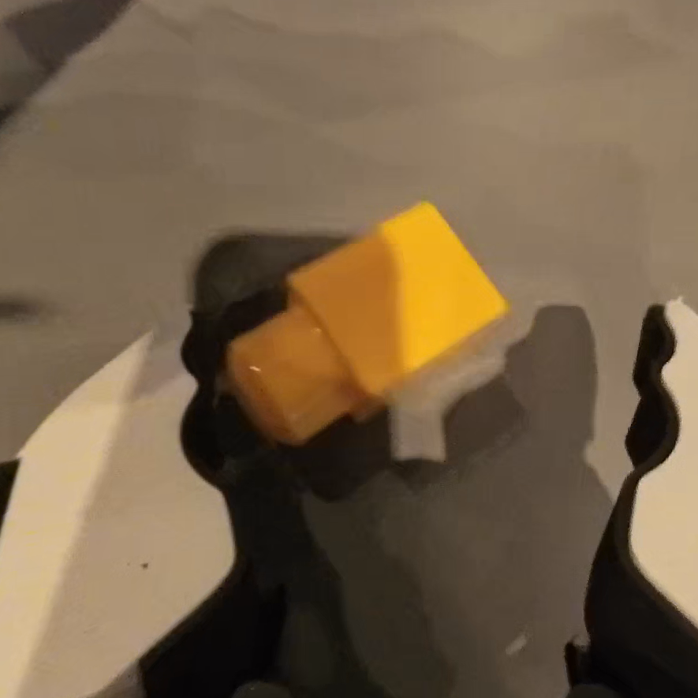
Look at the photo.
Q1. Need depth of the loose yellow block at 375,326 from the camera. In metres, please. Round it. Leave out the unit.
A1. 0.13

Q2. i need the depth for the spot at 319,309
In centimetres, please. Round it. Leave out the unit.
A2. 13

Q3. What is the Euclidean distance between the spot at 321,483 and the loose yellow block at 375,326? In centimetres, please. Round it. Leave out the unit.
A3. 4

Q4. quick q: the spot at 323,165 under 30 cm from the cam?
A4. yes

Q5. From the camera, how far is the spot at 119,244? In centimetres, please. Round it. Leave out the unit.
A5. 17

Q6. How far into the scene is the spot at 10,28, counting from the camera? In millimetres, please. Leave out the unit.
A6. 186

